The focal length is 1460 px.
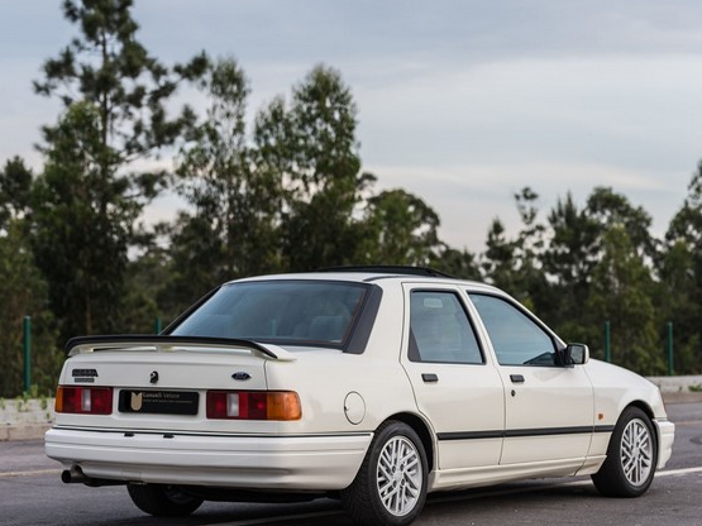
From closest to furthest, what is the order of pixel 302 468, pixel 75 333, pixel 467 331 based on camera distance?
pixel 302 468 → pixel 467 331 → pixel 75 333

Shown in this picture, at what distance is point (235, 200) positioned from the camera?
47.4m

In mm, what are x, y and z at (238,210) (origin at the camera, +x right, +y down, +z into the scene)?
(-3635, -1696, 47288)

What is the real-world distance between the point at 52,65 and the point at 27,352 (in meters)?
28.5

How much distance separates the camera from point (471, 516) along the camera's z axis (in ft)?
30.5

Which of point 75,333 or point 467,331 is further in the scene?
point 75,333

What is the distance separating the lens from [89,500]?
33.5 ft

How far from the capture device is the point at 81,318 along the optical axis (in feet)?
151

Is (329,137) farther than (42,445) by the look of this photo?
Yes

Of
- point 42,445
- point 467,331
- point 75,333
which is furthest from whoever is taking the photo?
point 75,333

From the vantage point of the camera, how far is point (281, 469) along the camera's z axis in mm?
7784

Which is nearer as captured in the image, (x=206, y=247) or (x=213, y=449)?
(x=213, y=449)

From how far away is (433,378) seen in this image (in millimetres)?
8681

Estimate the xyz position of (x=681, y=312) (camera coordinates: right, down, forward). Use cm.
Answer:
(1586, 240, 6954)

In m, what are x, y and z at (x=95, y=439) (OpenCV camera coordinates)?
(-1.46, 1.01, 8.37)

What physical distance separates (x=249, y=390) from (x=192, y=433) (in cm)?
43

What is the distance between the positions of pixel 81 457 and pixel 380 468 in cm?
171

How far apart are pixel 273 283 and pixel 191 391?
4.40 ft

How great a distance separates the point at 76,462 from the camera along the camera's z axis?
8502 millimetres

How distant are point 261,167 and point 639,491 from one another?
37.4 metres

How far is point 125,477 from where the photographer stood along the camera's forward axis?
8.28 metres

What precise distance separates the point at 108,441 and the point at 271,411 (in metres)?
1.07

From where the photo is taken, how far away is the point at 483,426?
8.98 meters
